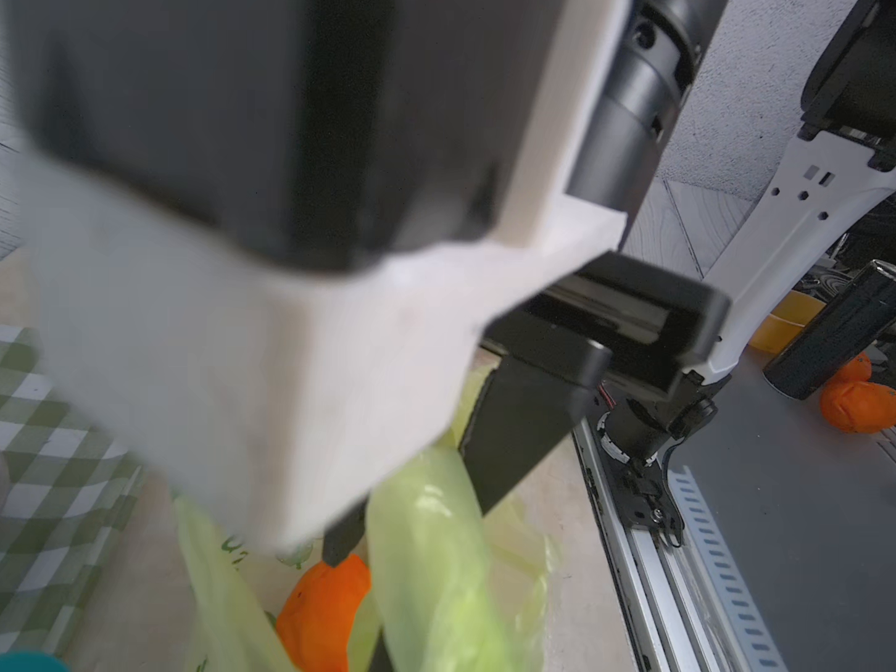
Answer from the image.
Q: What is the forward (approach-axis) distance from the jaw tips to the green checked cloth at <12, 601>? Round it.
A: 10 centimetres
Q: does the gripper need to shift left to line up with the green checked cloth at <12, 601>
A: yes
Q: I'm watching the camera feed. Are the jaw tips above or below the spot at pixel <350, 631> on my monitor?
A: above
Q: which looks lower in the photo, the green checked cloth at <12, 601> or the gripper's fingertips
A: the green checked cloth at <12, 601>
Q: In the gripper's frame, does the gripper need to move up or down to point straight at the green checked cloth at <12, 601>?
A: down
